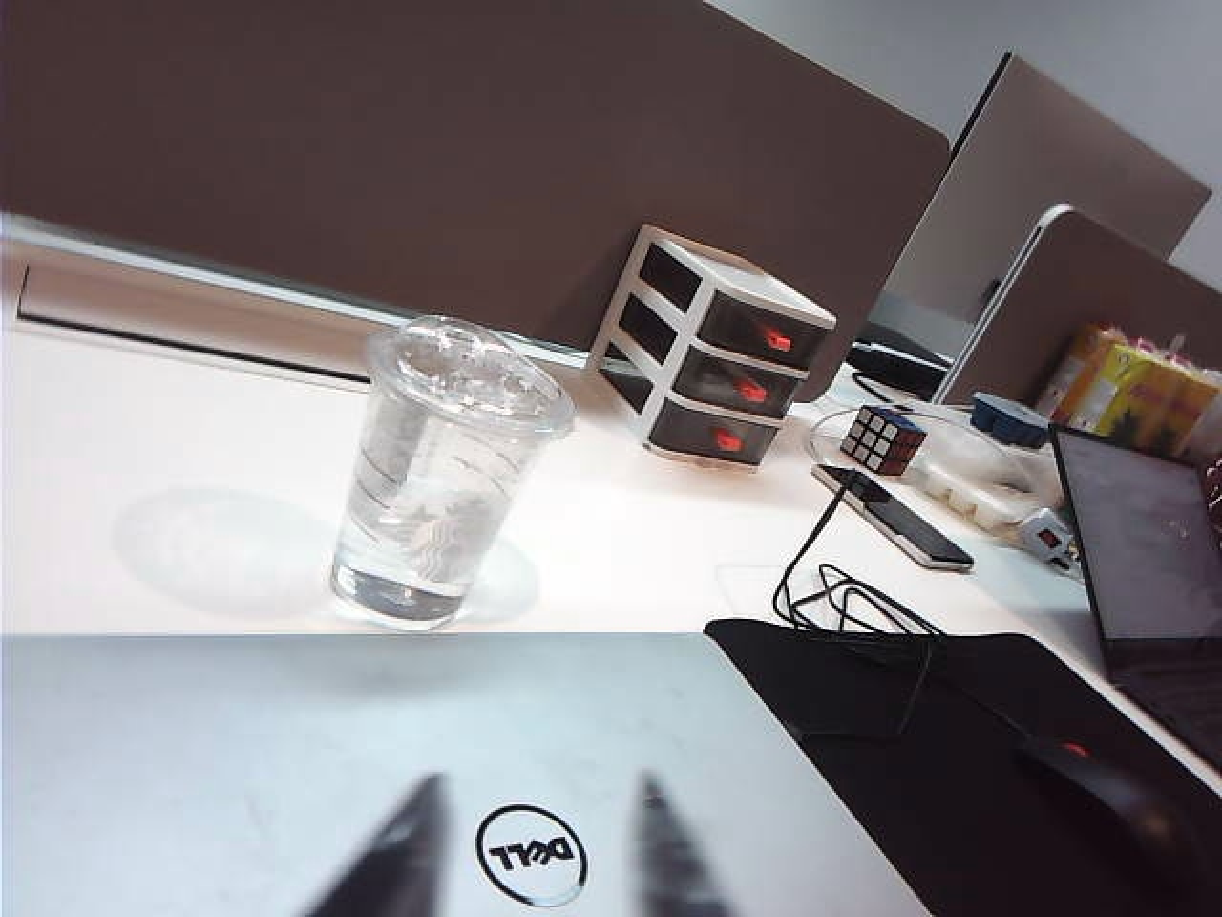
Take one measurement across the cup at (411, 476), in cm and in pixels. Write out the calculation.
Actual size ~ 14.0 cm
Endpoints: (338, 595), (498, 336)
Size in the image = sqrt((498 - 338)**2 + (595 - 336)**2) = 304 px
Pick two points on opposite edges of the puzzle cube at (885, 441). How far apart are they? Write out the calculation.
Actual size ~ 7.2 cm
Endpoints: (854, 422), (911, 457)
Size in the image = sqrt((911 - 854)**2 + (457 - 422)**2) = 67 px
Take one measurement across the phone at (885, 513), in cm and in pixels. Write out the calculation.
Actual size ~ 16.8 cm
Endpoints: (823, 464), (958, 570)
Size in the image = sqrt((958 - 823)**2 + (570 - 464)**2) = 172 px
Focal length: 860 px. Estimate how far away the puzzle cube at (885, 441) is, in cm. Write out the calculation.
Distance = focal length * actual size / size in the image = 860 * 7.2 / 67 = 92.4 cm
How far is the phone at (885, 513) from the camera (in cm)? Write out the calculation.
Distance = focal length * actual size / size in the image = 860 * 16.8 / 172 = 84.0 cm
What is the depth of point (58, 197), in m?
0.594
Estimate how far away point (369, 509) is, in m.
0.375
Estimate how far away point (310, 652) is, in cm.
33.3
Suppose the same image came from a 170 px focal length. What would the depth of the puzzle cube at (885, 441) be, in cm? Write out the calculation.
Distance = focal length * actual size / size in the image = 170 * 7.2 / 67 = 18.3 cm
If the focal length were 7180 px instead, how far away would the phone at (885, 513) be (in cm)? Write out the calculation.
Distance = focal length * actual size / size in the image = 7180 * 16.8 / 172 = 701.3 cm
